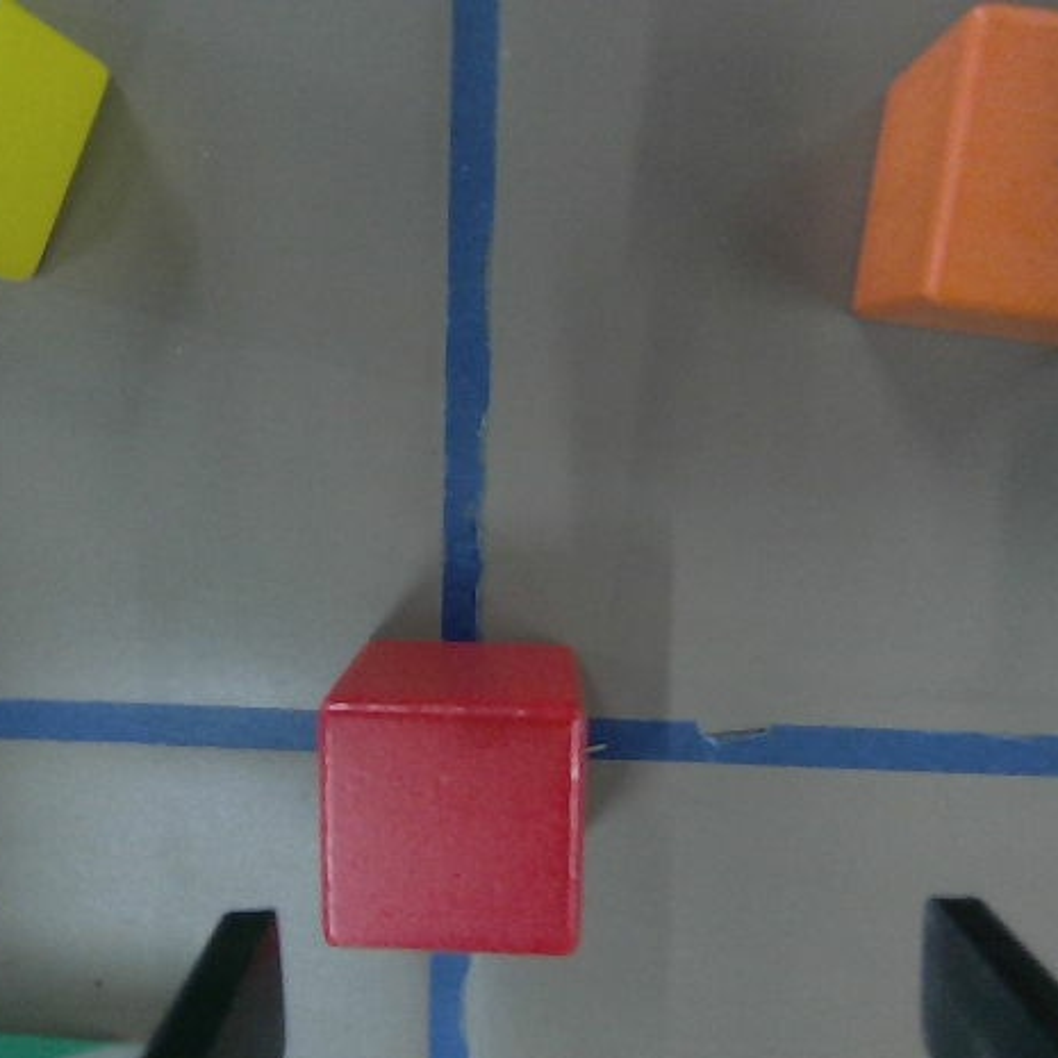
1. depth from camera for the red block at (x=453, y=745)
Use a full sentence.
The red block at (x=453, y=745) lies at roughly 19.4 cm from the camera.
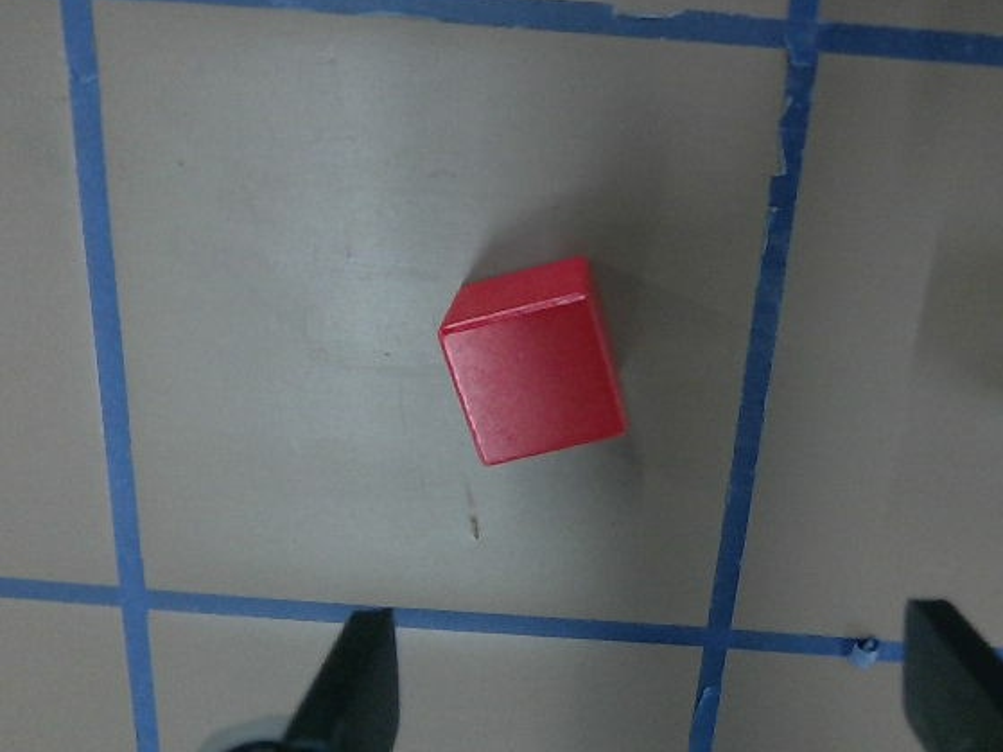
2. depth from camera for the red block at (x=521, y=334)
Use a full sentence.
The red block at (x=521, y=334) lies at roughly 25.4 cm from the camera.
